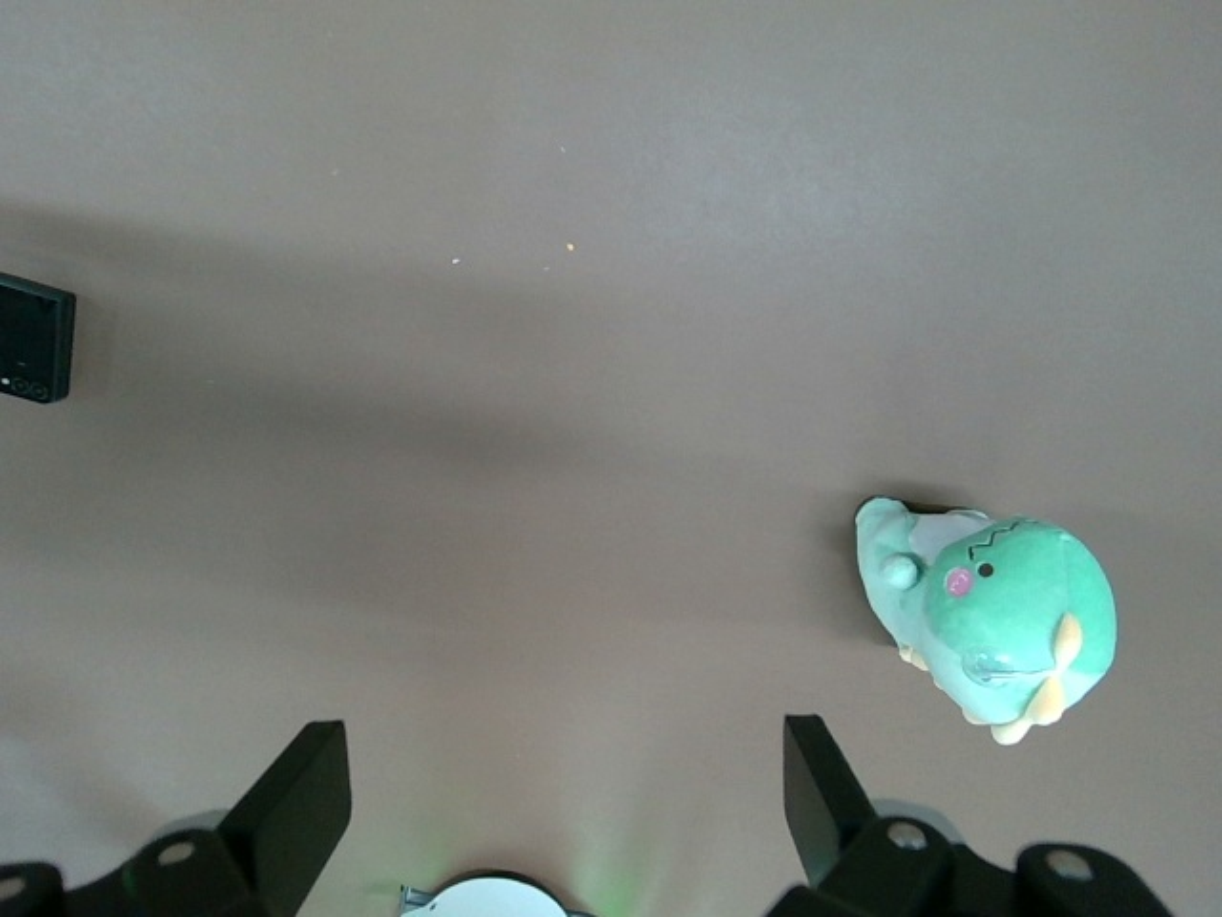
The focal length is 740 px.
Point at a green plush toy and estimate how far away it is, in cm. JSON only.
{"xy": [993, 619], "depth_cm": 41.1}
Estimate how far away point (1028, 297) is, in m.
0.517
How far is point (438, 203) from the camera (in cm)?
50.6
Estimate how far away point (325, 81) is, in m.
0.483
